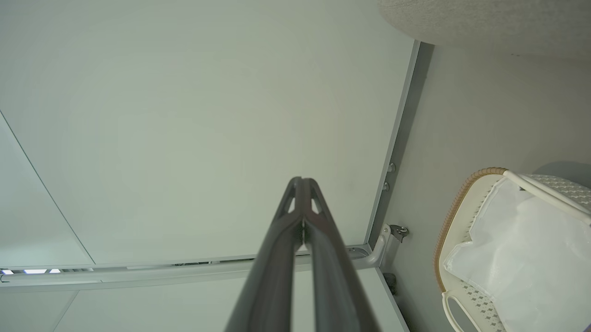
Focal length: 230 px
Measured in 3D, the distance from the spot at pixel (x=285, y=97) to the spot at pixel (x=268, y=208) is 41.9 centimeters.
Measured in 3D, the distance from the spot at pixel (x=114, y=31) to the spot at pixel (x=535, y=231) is 100.2 centimeters.
Measured in 3D, the distance from the spot at pixel (x=361, y=214) to the spot at pixel (x=346, y=62) is 60.0 centimeters.
The range from the camera to the spot at pixel (x=346, y=62) is 64.3 centimeters.
In this photo, of the spot at pixel (x=268, y=208) and the spot at pixel (x=285, y=97), the one closer to the camera is the spot at pixel (x=285, y=97).
